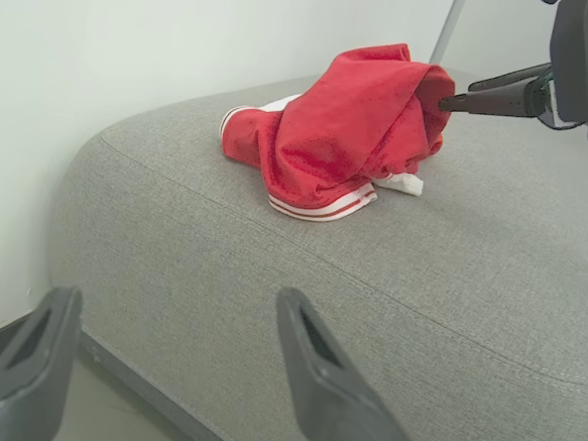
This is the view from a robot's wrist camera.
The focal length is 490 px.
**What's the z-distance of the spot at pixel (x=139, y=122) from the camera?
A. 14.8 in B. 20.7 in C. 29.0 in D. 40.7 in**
B

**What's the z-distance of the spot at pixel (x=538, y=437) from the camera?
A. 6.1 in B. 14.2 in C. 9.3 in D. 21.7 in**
B

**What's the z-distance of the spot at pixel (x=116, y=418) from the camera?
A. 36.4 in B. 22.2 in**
B

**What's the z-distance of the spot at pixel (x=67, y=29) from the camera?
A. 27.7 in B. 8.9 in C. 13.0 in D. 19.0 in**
D

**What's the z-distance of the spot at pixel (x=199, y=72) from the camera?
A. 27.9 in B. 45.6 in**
A

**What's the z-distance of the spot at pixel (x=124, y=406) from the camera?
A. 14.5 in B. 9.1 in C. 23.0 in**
C

